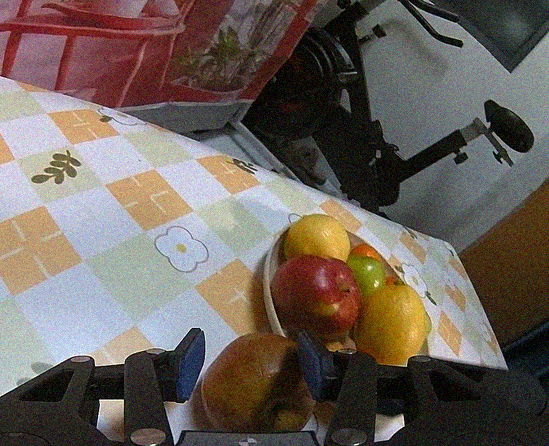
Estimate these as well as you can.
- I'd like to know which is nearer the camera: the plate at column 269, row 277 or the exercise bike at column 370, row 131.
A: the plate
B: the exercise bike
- A
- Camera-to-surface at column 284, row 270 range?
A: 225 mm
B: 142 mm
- A
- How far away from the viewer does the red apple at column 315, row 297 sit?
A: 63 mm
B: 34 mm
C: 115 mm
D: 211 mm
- D
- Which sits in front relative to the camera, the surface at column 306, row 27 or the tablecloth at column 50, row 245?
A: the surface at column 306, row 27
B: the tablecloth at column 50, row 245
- B
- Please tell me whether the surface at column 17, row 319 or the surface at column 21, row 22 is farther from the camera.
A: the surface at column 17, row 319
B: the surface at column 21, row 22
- B
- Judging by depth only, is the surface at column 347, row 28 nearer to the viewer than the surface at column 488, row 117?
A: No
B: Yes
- A
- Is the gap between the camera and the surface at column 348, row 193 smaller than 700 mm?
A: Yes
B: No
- B
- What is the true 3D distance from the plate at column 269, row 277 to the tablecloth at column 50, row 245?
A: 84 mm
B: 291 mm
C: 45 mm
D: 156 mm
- D
